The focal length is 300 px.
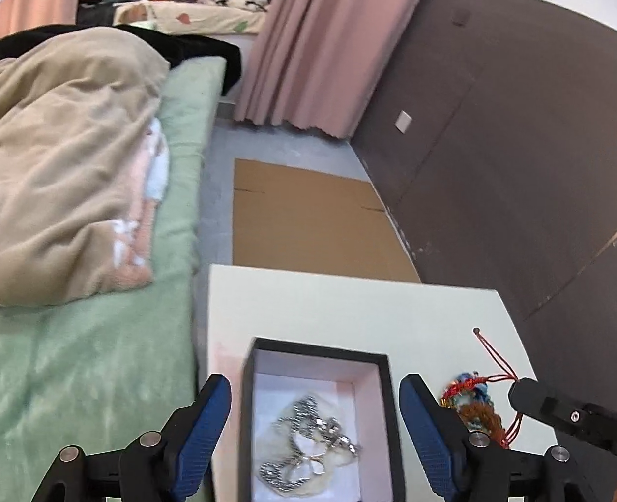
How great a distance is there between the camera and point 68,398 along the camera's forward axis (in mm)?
162

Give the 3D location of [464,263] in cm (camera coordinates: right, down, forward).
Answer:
(52.3, 2.7, 92.2)

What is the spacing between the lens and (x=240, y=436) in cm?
16.8

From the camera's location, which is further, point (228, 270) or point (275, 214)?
point (275, 214)

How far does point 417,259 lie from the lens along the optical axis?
3.802 ft

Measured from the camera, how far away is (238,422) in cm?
20.1

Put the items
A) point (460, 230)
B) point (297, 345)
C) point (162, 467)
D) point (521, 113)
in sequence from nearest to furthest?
point (162, 467), point (297, 345), point (521, 113), point (460, 230)

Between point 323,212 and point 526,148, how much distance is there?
80.0 cm

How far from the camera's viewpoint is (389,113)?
4.675 ft

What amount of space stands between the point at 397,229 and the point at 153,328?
1.200 metres

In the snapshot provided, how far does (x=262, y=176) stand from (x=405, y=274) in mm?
713

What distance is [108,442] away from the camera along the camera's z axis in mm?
153

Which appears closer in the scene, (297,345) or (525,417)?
(297,345)

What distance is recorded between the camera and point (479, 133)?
886mm

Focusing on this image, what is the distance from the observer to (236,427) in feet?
0.651

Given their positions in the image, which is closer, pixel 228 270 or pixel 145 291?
pixel 145 291

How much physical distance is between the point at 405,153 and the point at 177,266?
124.1cm

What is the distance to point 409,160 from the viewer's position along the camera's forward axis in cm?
126.2

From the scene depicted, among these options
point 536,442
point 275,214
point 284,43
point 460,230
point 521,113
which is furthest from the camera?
point 284,43

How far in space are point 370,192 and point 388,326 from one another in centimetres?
121.9

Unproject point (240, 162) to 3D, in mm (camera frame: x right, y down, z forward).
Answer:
(-301, -405, 1300)

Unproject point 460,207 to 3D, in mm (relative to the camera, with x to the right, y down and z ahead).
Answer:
(527, -166, 962)

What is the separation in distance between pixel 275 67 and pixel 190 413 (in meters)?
1.547
